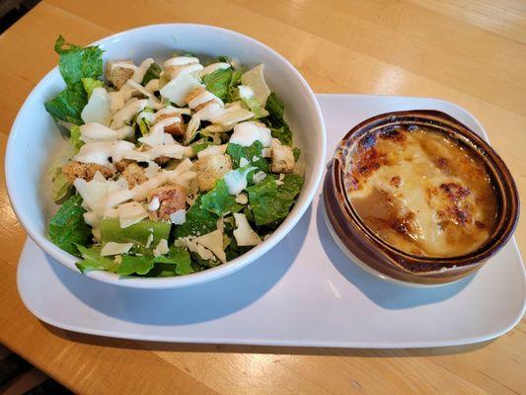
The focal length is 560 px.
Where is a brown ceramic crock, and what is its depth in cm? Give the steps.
Pixel: (391, 254)
Edge pixels: (326, 208), (517, 204)
Size in pixels = sqrt((517 - 326)^2 + (208 - 204)^2) = 191 px
Real size ≈ 12.2 cm
Depth = focal length * real size / size in pixels = 560 * 12.2 / 191 = 35.8 cm
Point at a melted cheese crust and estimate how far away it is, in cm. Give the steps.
Pixel: (421, 192)
Edge pixels: (352, 154), (490, 229)
Size in pixels = sqrt((490 - 352)^2 + (229 - 154)^2) = 157 px
Real size ≈ 10.7 cm
Depth = focal length * real size / size in pixels = 560 * 10.7 / 157 = 38.2 cm
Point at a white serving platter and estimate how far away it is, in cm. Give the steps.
Pixel: (290, 284)
Edge pixels: (26, 304), (523, 269)
Size in pixels = sqrt((523 - 26)^2 + (304 - 269)^2) = 498 px
Real size ≈ 32.0 cm
Depth = focal length * real size / size in pixels = 560 * 32.0 / 498 = 36.0 cm
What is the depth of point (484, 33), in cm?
53.3
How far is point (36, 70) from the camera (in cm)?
47.8
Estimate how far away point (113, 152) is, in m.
0.370
